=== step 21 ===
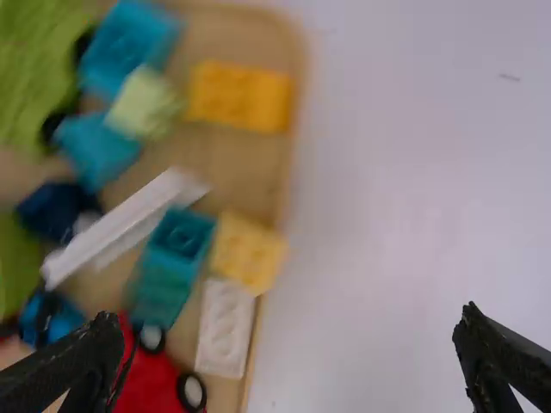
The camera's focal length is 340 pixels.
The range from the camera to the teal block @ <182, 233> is 20 centimeters.
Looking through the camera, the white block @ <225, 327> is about 22 centimeters away.
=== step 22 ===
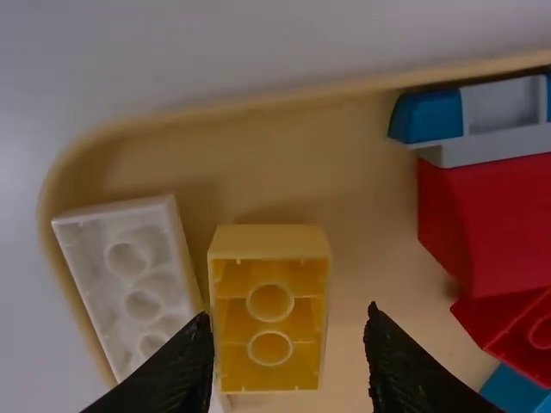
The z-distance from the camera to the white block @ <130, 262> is 10 centimeters.
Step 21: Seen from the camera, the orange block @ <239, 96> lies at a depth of 19 centimeters.
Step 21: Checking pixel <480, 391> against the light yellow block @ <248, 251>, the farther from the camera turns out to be the light yellow block @ <248, 251>.
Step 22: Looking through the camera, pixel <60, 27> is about 9 centimeters away.
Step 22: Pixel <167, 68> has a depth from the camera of 9 centimeters.
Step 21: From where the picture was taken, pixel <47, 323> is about 22 centimeters away.
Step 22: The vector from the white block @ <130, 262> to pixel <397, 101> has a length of 9 centimeters.
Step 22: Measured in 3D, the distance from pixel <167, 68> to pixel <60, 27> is 3 centimeters.
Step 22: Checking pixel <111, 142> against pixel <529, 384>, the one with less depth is pixel <111, 142>.
